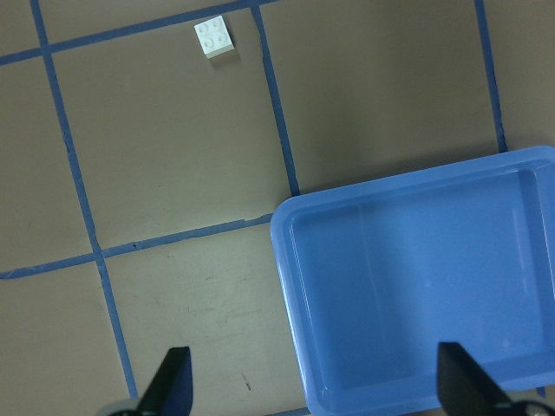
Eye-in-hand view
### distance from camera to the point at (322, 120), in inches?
Roughly 18.0 in.

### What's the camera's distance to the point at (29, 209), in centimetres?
I'd say 46.8 cm.

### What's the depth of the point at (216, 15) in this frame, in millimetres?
That's 449 mm.

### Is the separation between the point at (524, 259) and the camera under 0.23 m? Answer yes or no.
No

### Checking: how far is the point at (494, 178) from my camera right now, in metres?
0.458 m from the camera.

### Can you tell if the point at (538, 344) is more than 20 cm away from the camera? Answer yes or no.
Yes

